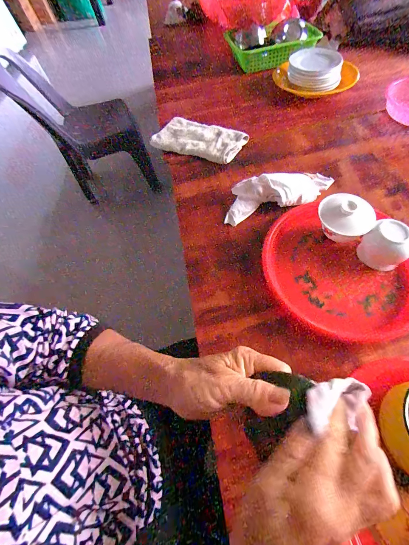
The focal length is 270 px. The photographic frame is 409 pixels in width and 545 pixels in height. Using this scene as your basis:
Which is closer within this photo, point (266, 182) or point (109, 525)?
point (109, 525)

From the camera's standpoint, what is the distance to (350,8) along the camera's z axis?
0.76 m

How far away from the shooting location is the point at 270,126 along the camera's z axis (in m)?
0.65

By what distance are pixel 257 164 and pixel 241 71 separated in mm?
483

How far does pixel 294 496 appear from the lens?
19.2 centimetres

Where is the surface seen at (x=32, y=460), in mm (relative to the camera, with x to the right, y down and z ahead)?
(-123, 133, 240)

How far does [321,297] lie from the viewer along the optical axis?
41.5 centimetres

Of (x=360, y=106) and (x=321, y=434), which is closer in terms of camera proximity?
(x=321, y=434)

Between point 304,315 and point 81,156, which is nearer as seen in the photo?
point 304,315

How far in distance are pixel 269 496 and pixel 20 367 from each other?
9.85 inches

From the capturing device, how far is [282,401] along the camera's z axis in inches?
8.89

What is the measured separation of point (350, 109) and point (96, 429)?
0.82 meters

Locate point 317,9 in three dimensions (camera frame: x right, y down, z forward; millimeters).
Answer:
(478, -1116, 909)

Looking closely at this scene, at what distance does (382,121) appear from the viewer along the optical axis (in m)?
0.58

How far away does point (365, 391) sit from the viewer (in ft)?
0.73

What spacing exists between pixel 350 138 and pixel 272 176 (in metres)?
0.27

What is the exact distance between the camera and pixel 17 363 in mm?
298

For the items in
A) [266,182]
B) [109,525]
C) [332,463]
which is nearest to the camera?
[332,463]

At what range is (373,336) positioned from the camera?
364 mm

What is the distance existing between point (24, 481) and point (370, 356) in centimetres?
37.7

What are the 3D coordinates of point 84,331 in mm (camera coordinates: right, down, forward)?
(-131, 59, 334)

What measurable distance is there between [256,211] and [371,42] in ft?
2.80

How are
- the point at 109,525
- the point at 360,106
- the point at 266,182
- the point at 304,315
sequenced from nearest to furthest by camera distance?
1. the point at 109,525
2. the point at 304,315
3. the point at 266,182
4. the point at 360,106
